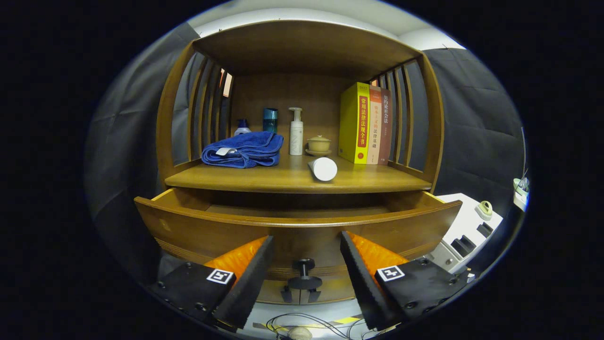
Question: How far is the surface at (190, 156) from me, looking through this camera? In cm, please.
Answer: approximately 29.8 centimeters

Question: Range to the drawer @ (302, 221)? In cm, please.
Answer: approximately 14.3 centimeters

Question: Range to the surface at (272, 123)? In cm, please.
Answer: approximately 48.7 centimeters

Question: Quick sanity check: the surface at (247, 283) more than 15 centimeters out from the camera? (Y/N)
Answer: N

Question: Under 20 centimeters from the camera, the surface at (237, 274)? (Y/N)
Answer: Y

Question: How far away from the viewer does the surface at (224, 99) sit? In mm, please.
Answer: approximately 430 millimeters

